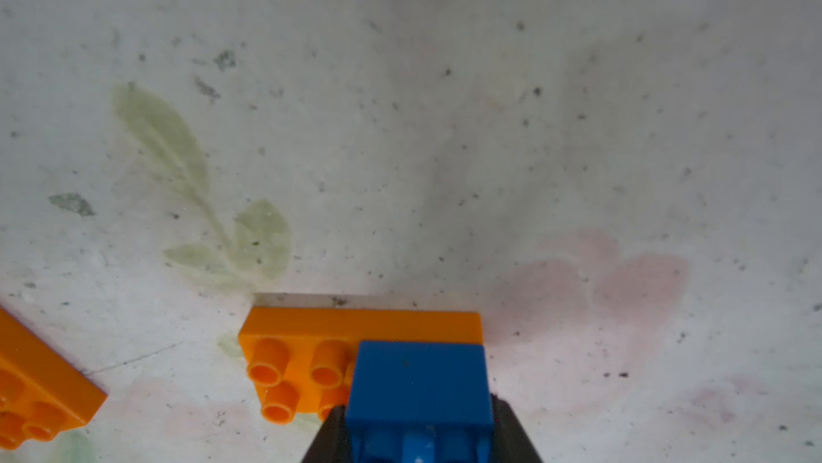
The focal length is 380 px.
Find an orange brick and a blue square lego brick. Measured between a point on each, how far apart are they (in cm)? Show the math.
Orange brick: pixel (15, 364), depth: about 11.2 cm
Blue square lego brick: pixel (420, 418), depth: about 8.2 cm
Offset across the image: about 11.8 cm
Depth offset = 11.2 - 8.2 = 3.0 cm
Straight-line distance = sqrt(offset across the image^2 + depth offset^2) = sqrt(11.8^2 + 3.0^2) = 12.2 cm
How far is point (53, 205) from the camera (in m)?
0.093
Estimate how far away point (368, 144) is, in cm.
8.1
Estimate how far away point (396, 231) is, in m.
0.092
